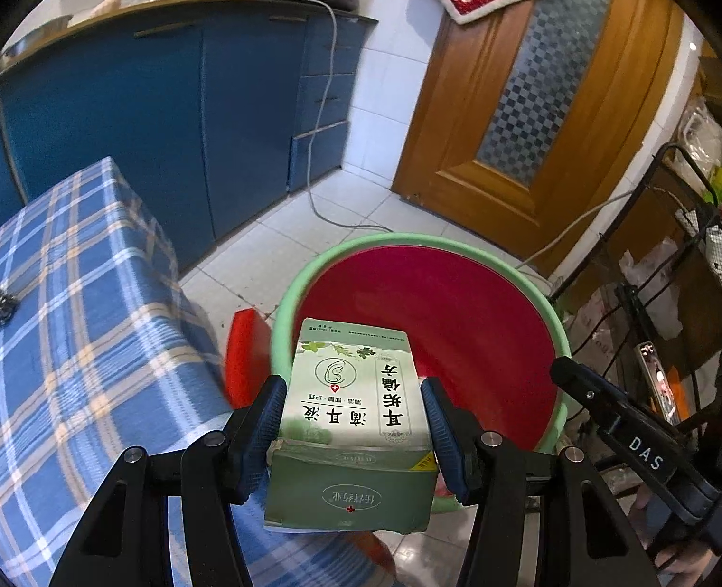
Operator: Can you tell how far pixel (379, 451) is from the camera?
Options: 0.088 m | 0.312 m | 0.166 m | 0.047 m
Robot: 0.088 m
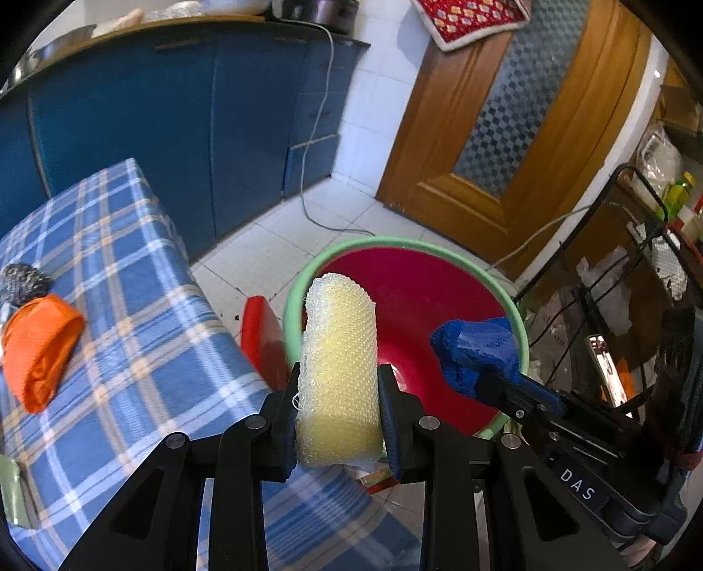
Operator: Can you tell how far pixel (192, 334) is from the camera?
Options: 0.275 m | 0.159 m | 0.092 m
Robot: 0.159 m
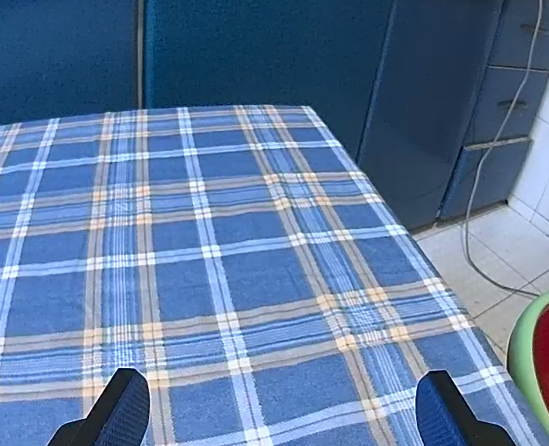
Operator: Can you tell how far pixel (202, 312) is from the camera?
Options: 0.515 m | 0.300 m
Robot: 0.300 m
